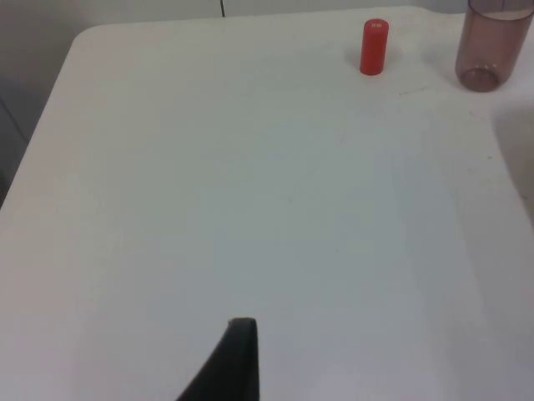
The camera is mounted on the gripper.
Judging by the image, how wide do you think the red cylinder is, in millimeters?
roughly 27 mm
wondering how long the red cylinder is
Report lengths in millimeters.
roughly 68 mm
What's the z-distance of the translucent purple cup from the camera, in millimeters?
roughly 548 mm
